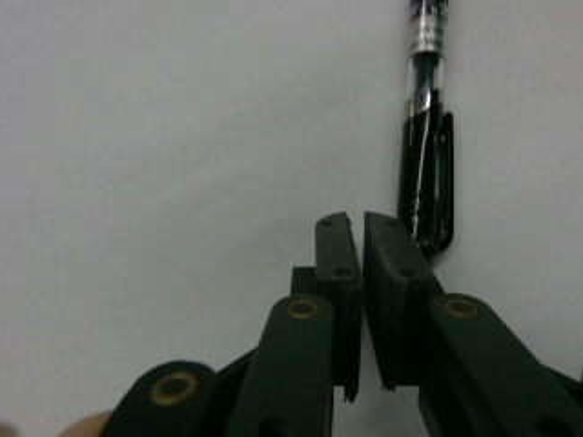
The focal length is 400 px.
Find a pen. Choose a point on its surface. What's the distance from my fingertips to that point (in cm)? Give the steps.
Where the fingertips would meet: pixel (358, 244), depth ≈ 11.4 cm
Pen: pixel (425, 203), depth ≈ 11.7 cm
Ahead = object depth - fingertip depth = 11.7 - 11.4 = 0.3 cm
Right of the fingertips ≈ 2.0 cm
Down from the fingertips ≈ -1.2 cm
Straight-line distance = sqrt(ahead^2 + right^2 + down^2) = sqrt(0.3^2 + 2.0^2 + (-1.2)^2) = 2.4 cm
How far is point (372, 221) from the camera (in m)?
0.10
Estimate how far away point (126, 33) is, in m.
0.15
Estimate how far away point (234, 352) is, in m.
0.12
